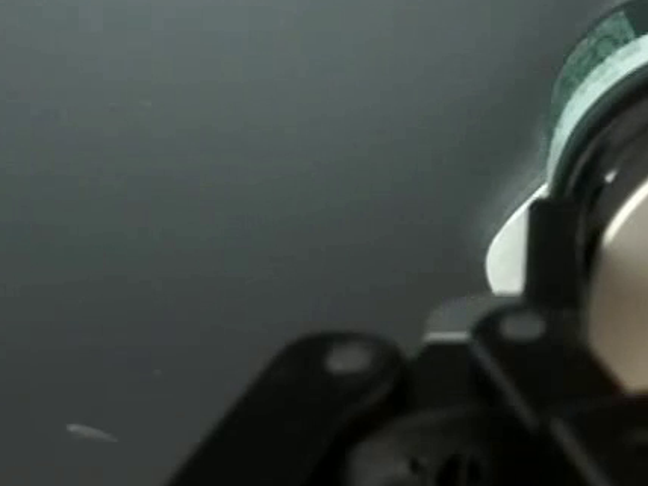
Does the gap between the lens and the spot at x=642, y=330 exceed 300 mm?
No.

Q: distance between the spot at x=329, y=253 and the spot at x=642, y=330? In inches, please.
Estimated: 7.3 in.

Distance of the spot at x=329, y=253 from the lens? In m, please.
Roughly 0.333 m.

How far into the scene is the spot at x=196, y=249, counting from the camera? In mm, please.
Maybe 343 mm.

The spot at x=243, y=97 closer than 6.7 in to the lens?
No.

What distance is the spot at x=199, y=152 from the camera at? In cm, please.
33.1 cm from the camera.

